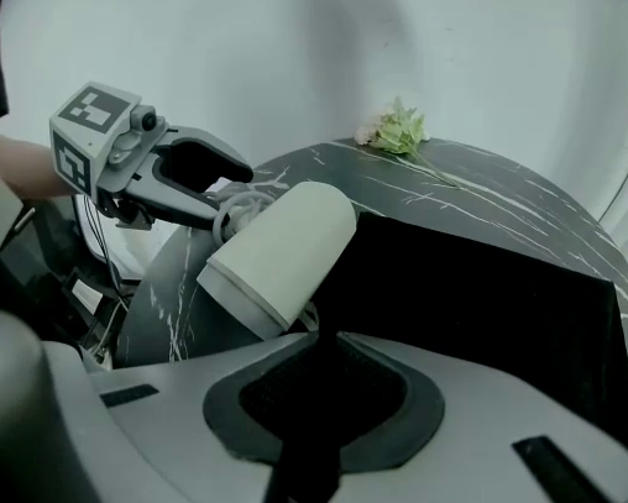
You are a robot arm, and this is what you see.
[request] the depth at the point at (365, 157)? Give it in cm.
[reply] ~33.8 cm
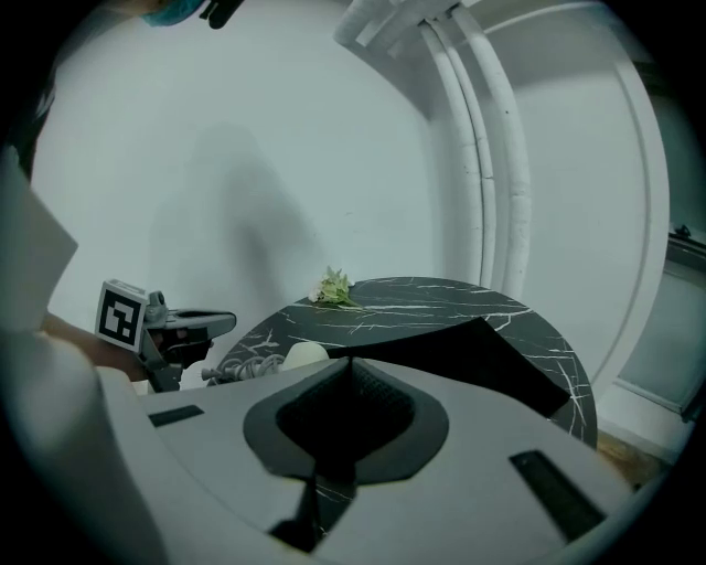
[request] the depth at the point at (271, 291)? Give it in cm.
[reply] ~57.1 cm
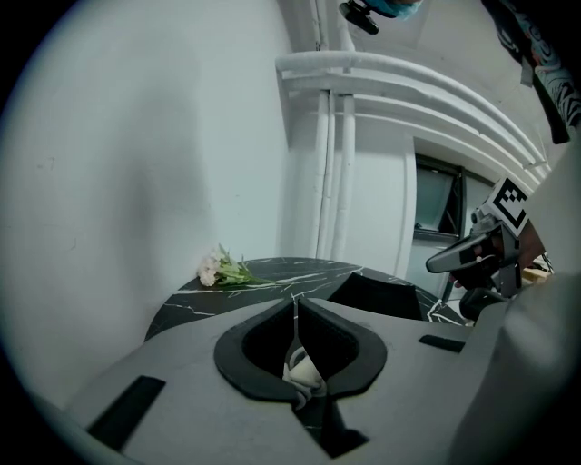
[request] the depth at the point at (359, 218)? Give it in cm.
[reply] ~100.4 cm
